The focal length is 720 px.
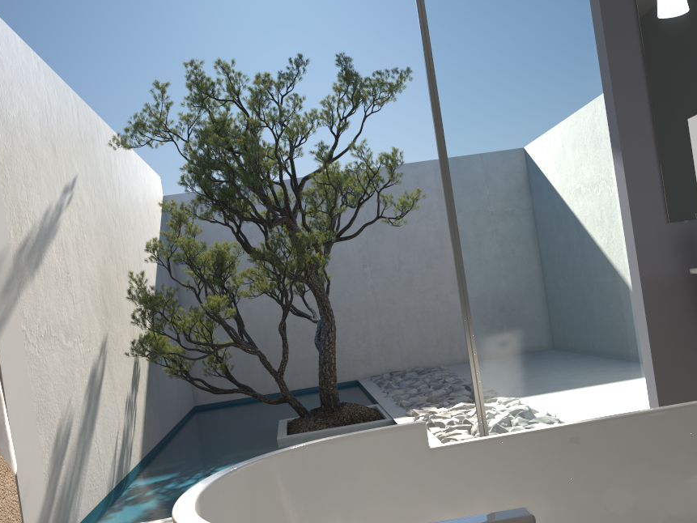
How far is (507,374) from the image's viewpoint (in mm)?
3626

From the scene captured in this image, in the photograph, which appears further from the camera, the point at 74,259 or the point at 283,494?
the point at 74,259

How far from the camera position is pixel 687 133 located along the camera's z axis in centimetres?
365

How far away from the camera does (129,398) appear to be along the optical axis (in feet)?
19.1

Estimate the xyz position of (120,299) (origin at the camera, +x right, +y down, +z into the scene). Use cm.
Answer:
(-194, 33, 609)

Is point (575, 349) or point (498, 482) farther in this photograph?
point (575, 349)

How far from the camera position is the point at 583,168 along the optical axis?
12.2ft

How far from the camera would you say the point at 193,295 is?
9307 mm

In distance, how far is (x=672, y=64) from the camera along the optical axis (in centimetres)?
367

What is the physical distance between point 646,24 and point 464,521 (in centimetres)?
333

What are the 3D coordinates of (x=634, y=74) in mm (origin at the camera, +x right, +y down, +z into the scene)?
(1440, -942, 3658)

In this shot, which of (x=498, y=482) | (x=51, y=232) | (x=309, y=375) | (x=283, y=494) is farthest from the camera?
(x=309, y=375)

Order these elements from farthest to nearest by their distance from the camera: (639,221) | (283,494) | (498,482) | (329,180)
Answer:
(329,180), (639,221), (498,482), (283,494)

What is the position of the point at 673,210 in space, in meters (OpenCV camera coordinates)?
(1.64, -0.25, 3.62)

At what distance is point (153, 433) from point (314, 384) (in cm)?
313

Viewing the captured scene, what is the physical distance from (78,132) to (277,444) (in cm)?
296

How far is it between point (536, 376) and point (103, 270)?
3587 millimetres

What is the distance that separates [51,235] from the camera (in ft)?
14.9

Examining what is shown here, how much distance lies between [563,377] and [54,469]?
2.80 meters

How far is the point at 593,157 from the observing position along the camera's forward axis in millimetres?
3736

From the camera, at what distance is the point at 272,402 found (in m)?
6.50

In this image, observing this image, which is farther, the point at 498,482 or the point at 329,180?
the point at 329,180

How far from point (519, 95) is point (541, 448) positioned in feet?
7.50
